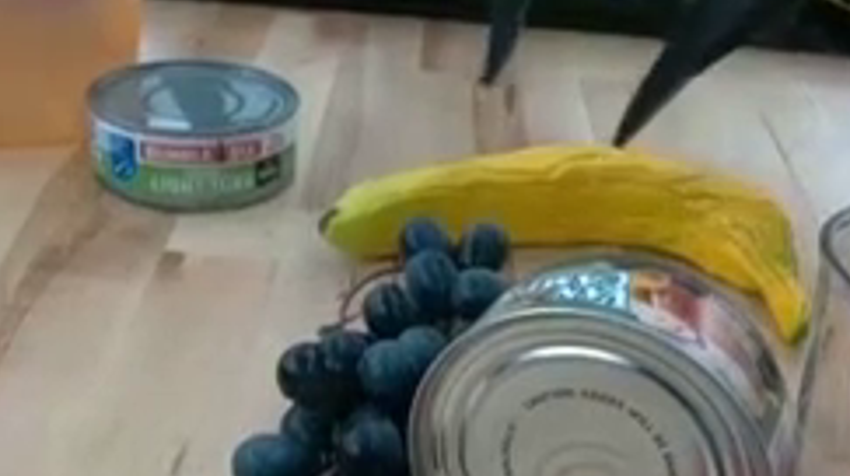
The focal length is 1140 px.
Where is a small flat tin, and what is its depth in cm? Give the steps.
Position in the image: (190, 127)
Opposite edges: (92, 136), (292, 136)
Span in the image = 292 - 92 = 200 px
Actual span ≈ 7.9 cm
Depth = focal length × actual span / span in the image = 1140 × 7.9 / 200 = 45.0 cm
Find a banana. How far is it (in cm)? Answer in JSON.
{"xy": [578, 197], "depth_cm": 43.7}
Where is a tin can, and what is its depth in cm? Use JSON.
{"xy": [606, 453], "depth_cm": 24.8}
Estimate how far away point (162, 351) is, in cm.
36.5
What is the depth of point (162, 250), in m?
0.421
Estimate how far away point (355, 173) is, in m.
0.493
